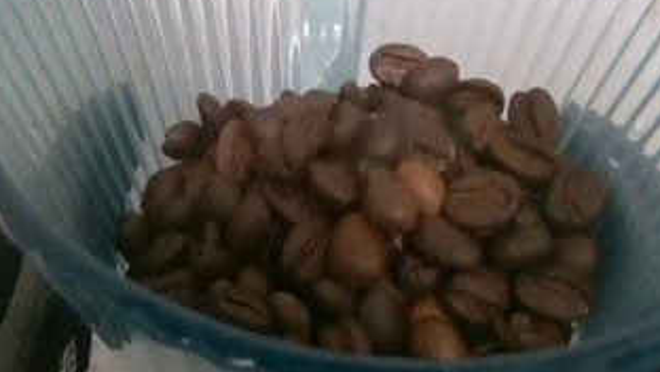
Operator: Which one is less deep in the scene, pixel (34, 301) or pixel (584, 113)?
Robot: pixel (34, 301)
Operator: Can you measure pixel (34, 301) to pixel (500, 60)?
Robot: ~0.098 m
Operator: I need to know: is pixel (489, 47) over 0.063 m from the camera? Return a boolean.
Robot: true
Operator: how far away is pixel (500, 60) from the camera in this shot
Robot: ~0.139 m
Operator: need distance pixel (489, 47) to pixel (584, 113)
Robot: ~0.024 m
